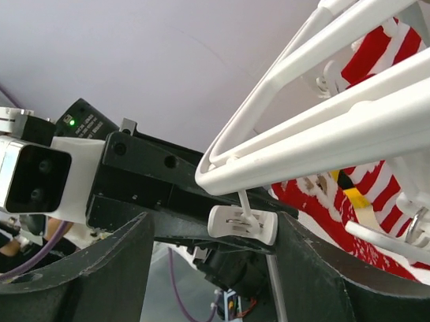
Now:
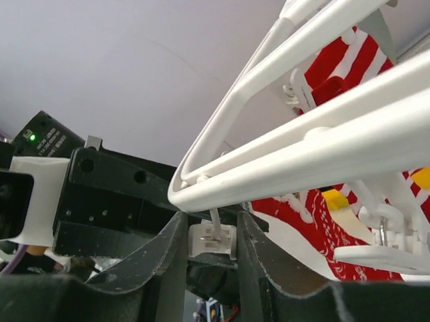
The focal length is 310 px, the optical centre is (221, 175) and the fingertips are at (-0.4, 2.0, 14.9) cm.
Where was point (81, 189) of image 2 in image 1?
[114, 171]
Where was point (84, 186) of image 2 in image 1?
[117, 168]
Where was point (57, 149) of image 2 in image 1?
[94, 135]
